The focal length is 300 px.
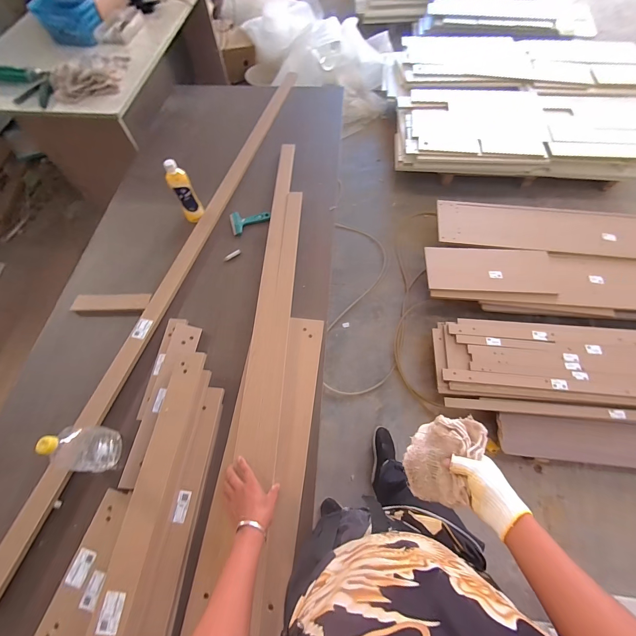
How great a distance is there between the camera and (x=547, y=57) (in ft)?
6.097

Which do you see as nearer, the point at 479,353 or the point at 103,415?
the point at 103,415

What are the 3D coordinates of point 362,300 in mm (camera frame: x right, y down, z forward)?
(237, -93, 1591)

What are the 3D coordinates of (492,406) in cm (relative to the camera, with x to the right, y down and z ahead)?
(73.3, 37.2, 125.0)

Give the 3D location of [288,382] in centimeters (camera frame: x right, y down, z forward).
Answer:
(-7.7, 16.9, 77.6)

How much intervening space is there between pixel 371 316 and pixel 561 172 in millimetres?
1395

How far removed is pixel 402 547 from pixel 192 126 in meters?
1.607

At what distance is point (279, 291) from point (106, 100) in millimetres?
1021

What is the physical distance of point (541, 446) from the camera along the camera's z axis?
4.114 ft

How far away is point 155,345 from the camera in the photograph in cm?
84.8

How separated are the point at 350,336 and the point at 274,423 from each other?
840 mm

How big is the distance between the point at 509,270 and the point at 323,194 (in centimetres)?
101.3

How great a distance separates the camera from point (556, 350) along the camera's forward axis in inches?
51.06

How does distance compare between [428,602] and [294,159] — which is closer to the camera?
[428,602]

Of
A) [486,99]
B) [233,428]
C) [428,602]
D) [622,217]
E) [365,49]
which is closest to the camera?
[428,602]

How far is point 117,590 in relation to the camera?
0.556 m

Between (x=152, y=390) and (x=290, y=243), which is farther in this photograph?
(x=290, y=243)

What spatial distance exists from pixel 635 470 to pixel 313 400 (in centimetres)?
144.1

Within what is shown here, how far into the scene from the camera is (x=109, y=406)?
0.778 m

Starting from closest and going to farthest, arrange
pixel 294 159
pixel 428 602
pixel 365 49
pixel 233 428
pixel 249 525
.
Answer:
pixel 428 602, pixel 249 525, pixel 233 428, pixel 294 159, pixel 365 49

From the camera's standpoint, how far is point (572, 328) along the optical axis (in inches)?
51.53

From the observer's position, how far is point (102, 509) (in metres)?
0.663

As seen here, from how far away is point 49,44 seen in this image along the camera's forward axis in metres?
1.317
